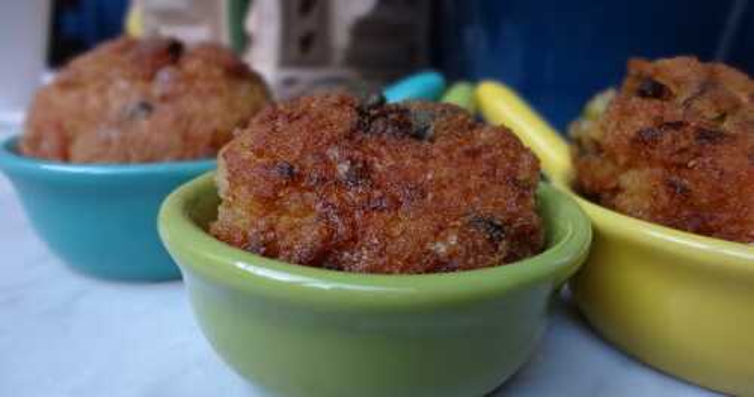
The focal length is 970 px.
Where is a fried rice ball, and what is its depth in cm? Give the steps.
Location: (377, 187)
Opposite edges: (217, 178), (534, 200)
Size in pixels = sqrt((534 - 217)**2 + (200 - 178)**2) = 318 px
True size ~ 6.5 cm
Distance = focal length * true size / size in pixels = 970 * 6.5 / 318 = 19.8 cm
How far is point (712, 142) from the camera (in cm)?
21.5
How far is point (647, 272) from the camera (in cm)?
20.7
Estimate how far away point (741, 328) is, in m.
0.20
